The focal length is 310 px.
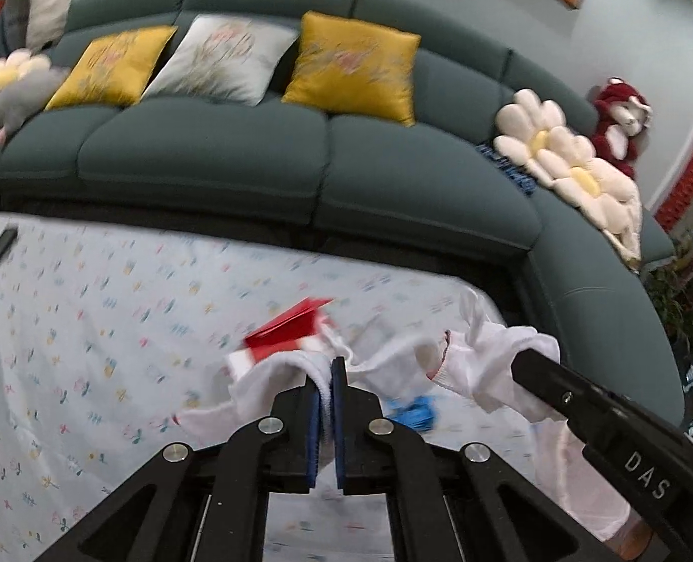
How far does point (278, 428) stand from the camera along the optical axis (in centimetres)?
7.7

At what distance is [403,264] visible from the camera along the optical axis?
110.3 cm

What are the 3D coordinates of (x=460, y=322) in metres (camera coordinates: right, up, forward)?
(0.160, -0.057, 0.410)

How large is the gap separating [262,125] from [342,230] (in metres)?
0.361

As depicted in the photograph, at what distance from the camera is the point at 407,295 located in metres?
0.414

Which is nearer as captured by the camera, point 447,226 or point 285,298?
point 285,298

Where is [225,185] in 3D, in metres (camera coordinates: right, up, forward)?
(-0.288, 0.233, 0.681)

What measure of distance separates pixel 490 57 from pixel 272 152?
44.09 inches

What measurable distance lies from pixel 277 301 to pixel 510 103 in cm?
137.8

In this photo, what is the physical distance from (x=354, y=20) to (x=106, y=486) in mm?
1440

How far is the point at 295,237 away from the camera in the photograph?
0.927m

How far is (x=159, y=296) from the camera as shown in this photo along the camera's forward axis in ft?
1.019

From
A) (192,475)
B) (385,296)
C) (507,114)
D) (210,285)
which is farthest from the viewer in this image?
(507,114)

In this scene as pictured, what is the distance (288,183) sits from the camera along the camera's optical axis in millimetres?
708

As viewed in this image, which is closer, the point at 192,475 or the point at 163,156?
the point at 192,475

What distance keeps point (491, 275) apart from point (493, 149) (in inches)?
21.25

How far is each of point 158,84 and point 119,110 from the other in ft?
0.510

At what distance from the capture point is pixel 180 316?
305 millimetres

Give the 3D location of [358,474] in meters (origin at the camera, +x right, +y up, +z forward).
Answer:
(0.004, -0.046, 0.064)

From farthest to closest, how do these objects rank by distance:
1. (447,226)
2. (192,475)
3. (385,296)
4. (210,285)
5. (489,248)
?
(489,248), (447,226), (385,296), (210,285), (192,475)

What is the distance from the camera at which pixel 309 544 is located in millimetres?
195

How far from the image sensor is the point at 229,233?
82.9cm

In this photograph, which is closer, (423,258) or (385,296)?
(385,296)
